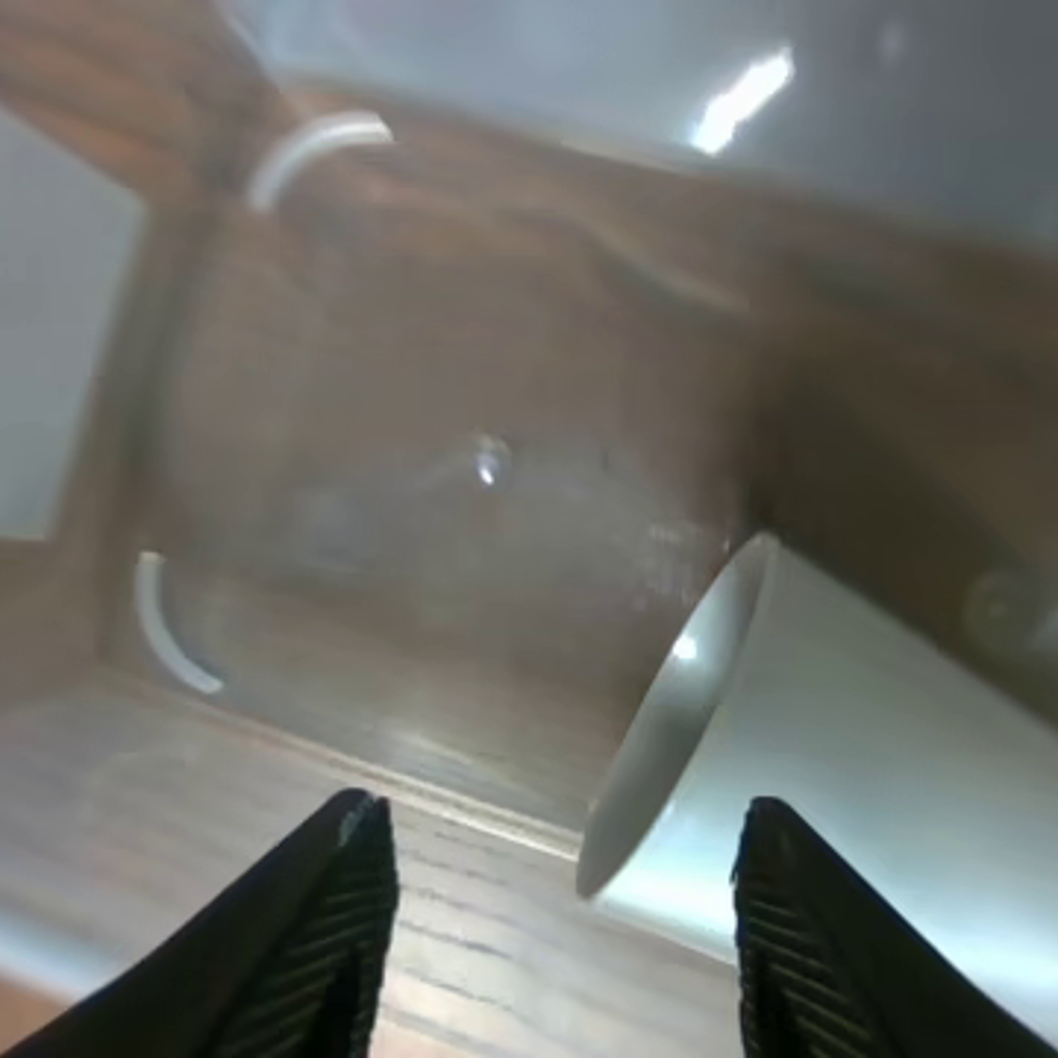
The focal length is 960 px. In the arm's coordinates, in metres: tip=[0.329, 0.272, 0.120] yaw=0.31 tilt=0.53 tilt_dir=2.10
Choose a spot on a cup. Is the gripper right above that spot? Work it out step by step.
Cup: pixel (950, 774)
Going straight down, the gripper lands at: (623, 724)
Error right in the image: about 0.055 m
Error up in the image: about 0.001 m
Image right, in the arm's axes = (cos(yaw), sin(yaw)) = (cos(0.31), sin(0.31)) = (0.952, 0.305)
Image up, in the arm's axes = (-sin(yaw), cos(yaw)) = (-0.305, 0.952)
Move = error right * image right + error up * image up = 0.055 * (0.952, 0.305) + 0.001 * (-0.305, 0.952) = (0.052, 0.018) m
Goal = tip + move = (0.329, 0.272) + (0.052, 0.018) = (0.381, 0.290) m
Distance to move = sqrt(0.052^2 + 0.018^2) = 0.055 m
Lined up (within 0.02 m)? 0.055 >= 0.02, so no
